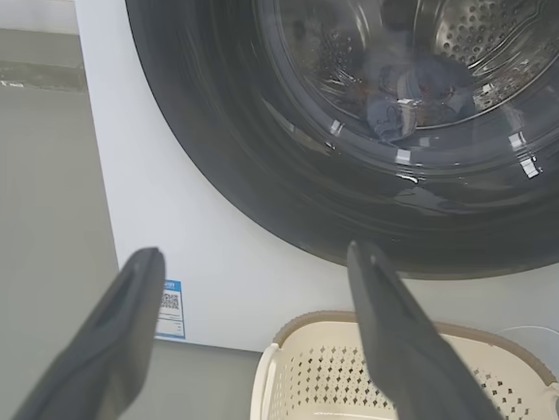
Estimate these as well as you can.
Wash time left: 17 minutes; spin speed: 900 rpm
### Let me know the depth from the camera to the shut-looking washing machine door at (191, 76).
About 370 mm.

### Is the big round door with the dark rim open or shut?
Shut

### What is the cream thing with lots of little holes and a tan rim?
A plastic laundry basket

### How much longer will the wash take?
The wash has 17 minutes left.

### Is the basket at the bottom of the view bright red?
No, the basket is cream coloured.

